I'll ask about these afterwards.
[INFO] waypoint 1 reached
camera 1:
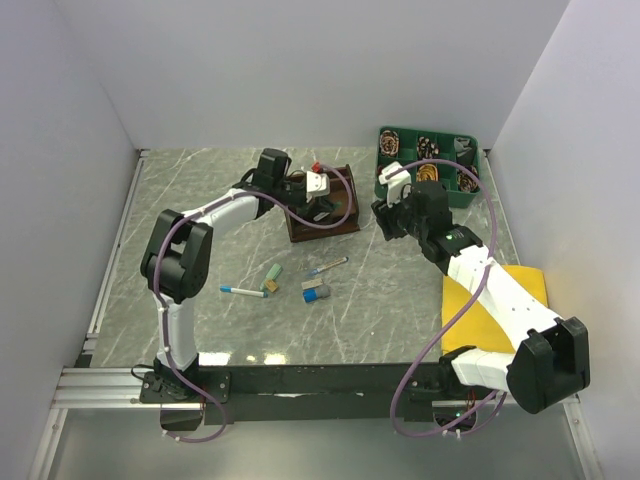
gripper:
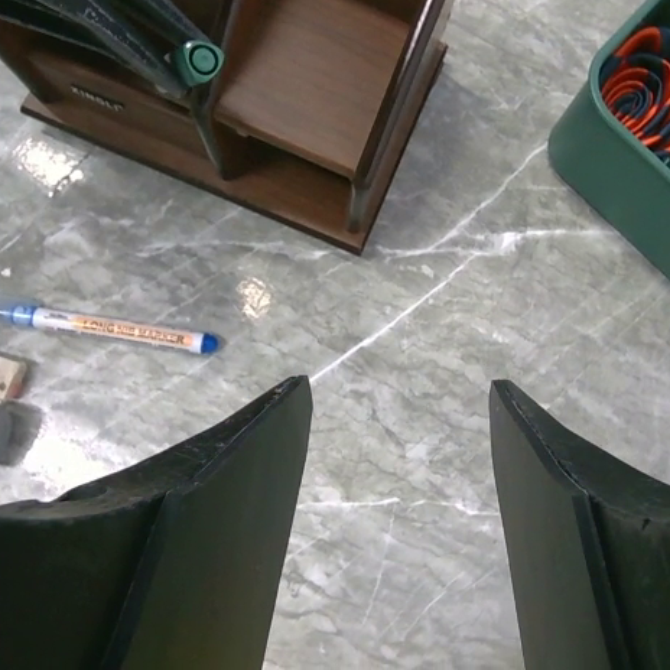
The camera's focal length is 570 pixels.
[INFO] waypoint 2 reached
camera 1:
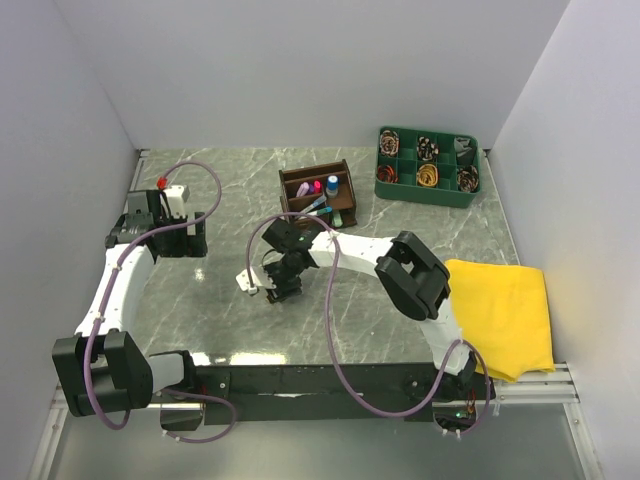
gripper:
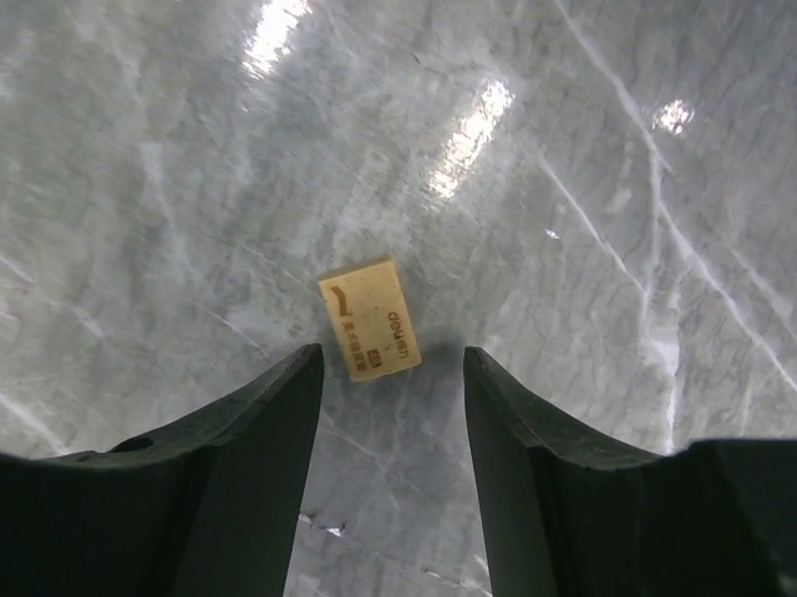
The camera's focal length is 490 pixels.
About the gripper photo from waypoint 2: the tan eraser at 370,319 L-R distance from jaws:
Left 0.005 metres
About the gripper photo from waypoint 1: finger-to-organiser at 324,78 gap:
0.171 metres
